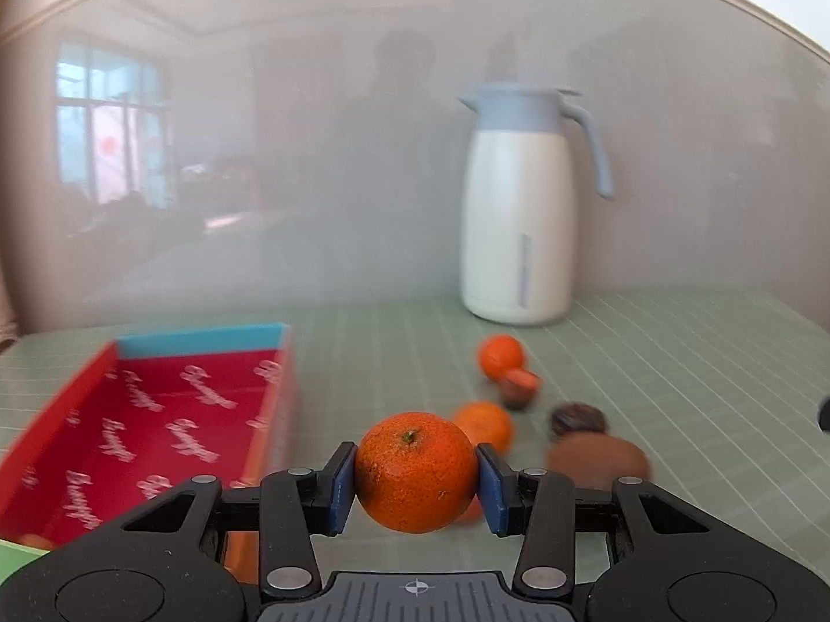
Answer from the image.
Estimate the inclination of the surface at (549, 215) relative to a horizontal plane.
83°
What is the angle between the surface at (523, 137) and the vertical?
9°
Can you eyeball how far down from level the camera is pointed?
21°
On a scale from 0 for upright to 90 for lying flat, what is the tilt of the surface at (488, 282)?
2°
